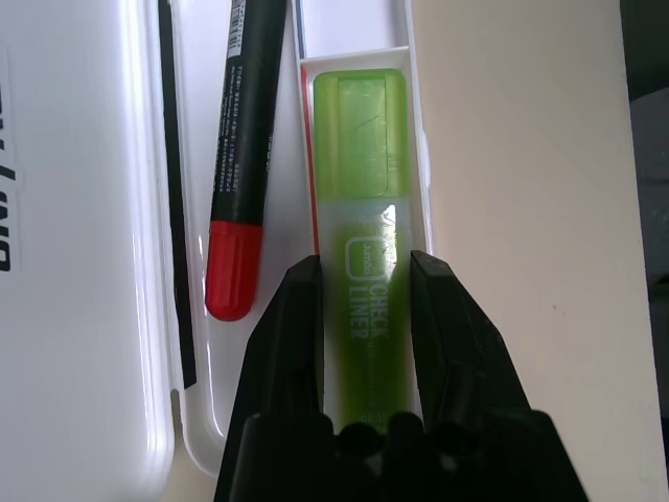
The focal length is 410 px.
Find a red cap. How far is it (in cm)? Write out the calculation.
Pixel: (233, 261)
Endpoints: (228, 320), (236, 223)
Span in pixels = sqrt((236 - 228)^2 + (320 - 223)^2) = 97 px
Actual span: about 3.2 cm
Distance from the camera = focal length * actual span / span in pixels = 410 * 3.2 / 97 = 13.5 cm
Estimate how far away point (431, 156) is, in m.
0.145
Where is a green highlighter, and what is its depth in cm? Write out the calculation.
Pixel: (361, 133)
Endpoints: (321, 252), (409, 250)
Span in pixels = sqrt((409 - 321)^2 + (252 - 250)^2) = 88 px
Actual span: about 2.3 cm
Distance from the camera = focal length * actual span / span in pixels = 410 * 2.3 / 88 = 10.7 cm
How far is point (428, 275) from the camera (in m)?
0.098
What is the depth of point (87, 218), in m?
0.118
